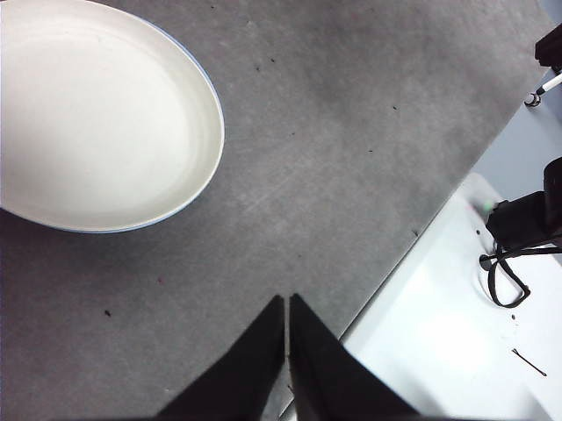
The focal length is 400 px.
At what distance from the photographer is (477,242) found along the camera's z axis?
0.482 metres

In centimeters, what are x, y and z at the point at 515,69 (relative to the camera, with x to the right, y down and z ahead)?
(36.6, -22.8, 64.6)

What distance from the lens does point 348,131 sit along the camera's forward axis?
0.451 metres

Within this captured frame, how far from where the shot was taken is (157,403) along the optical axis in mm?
289

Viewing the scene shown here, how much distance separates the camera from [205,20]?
1.343 feet

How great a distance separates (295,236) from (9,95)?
256 mm

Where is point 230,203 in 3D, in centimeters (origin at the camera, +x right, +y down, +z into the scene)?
(-5.2, -0.7, 36.2)

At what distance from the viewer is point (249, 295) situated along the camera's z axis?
1.127 ft

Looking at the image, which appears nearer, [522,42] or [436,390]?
[436,390]

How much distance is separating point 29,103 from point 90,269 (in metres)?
0.136

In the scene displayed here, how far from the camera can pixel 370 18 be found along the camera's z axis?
0.527 meters

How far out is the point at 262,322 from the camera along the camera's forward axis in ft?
0.326

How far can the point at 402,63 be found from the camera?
528mm

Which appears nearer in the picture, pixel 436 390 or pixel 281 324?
pixel 281 324

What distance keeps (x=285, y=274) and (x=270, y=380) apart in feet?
0.897

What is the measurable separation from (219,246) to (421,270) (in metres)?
0.223

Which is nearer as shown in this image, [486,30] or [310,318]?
[310,318]
